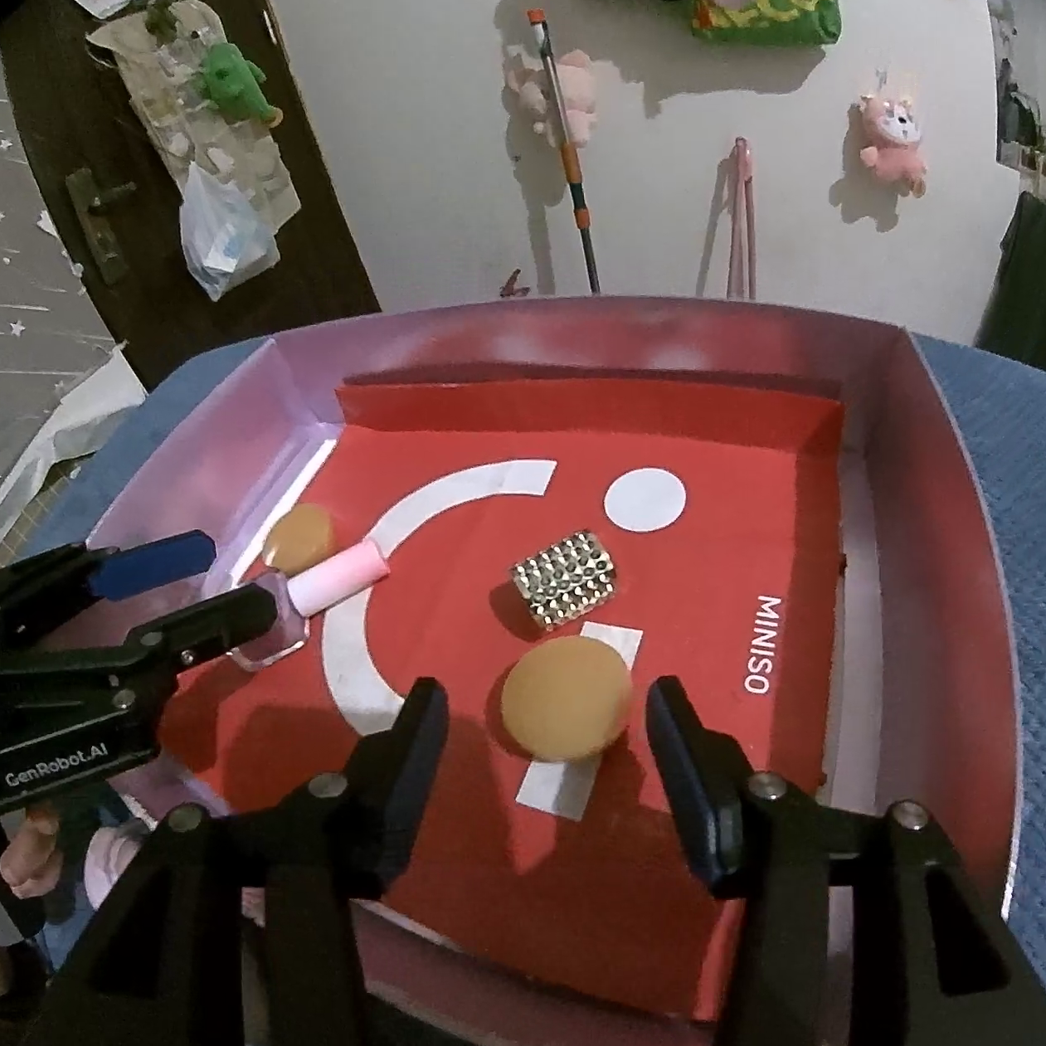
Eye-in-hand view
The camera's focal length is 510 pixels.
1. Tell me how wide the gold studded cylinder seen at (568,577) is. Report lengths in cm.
About 3.0 centimetres
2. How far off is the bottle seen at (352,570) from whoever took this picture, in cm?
About 19.3 centimetres
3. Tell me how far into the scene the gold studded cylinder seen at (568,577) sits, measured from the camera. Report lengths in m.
About 0.160 metres
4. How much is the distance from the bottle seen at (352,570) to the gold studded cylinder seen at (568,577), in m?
About 0.090 metres
